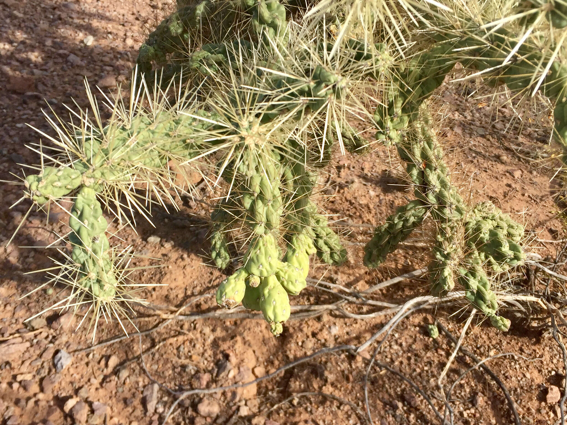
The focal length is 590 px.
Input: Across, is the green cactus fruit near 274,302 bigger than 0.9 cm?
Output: yes
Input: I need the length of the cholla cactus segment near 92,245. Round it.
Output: Around 7 cm long.
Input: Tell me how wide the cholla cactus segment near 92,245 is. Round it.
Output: 2 cm
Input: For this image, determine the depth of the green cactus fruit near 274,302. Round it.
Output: It's about 38 cm away.
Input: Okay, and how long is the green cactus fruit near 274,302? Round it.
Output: That's around 4 cm.
